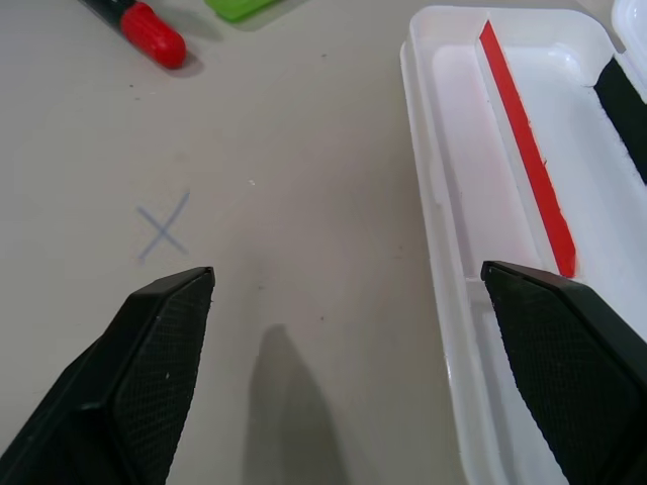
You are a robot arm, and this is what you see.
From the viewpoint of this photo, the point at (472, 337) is 0.10 m away.
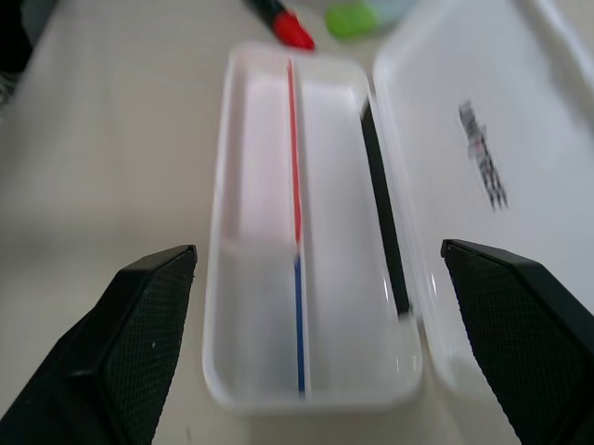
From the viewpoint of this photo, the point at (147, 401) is 0.07 m away.
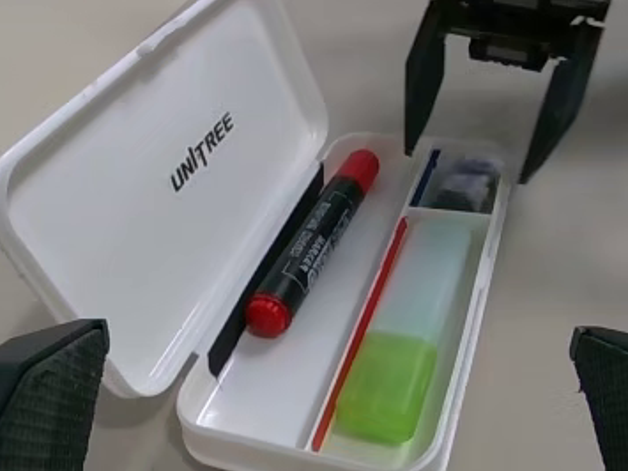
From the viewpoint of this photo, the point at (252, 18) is 0.29 m away.
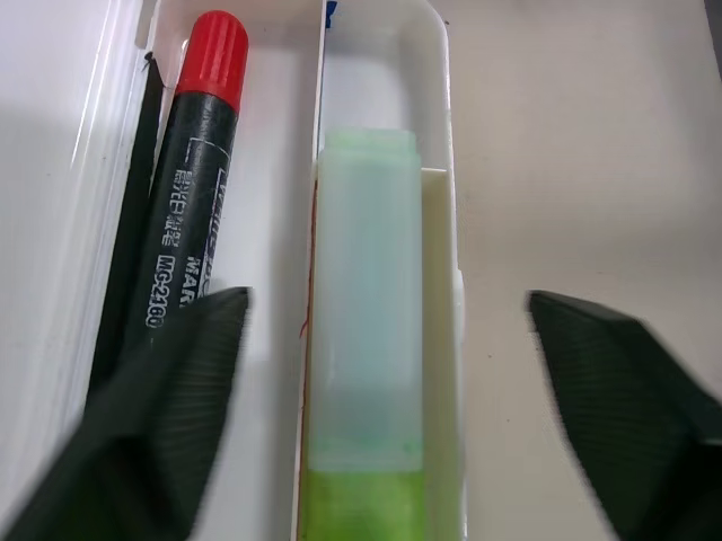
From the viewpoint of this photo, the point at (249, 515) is 0.10 m away.
